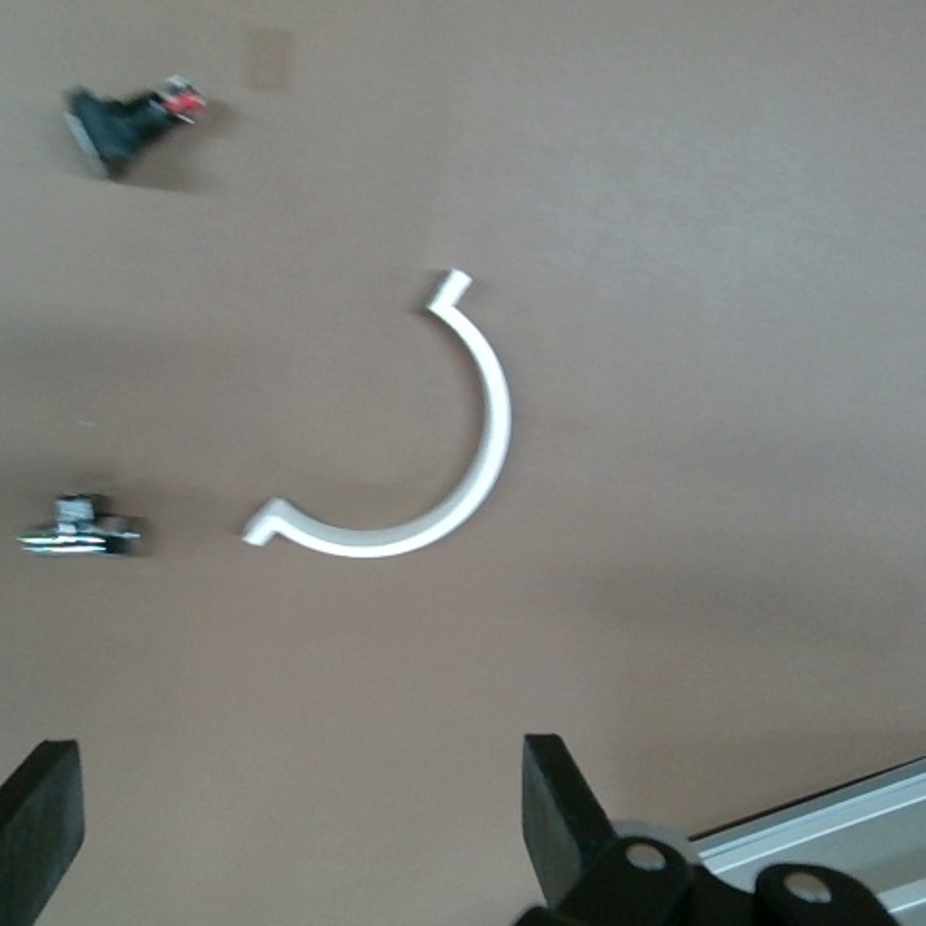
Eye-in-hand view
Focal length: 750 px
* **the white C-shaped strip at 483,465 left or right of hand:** Right.
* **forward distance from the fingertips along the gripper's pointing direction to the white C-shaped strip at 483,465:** 28 cm.
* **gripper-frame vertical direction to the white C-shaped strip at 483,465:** Up.
